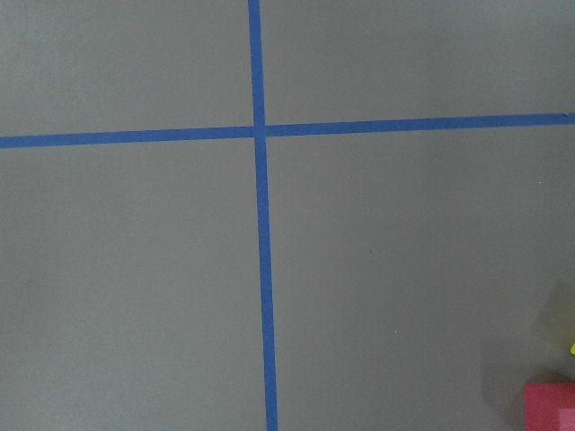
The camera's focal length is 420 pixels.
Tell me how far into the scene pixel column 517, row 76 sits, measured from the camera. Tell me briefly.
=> Looks like 36.0 centimeters.
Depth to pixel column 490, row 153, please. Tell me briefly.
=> About 36.1 centimeters.
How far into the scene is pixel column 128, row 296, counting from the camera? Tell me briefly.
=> The camera is 36.6 centimeters from pixel column 128, row 296.
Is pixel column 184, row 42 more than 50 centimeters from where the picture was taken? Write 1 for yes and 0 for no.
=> 0
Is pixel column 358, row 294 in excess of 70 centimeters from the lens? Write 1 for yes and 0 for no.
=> 0
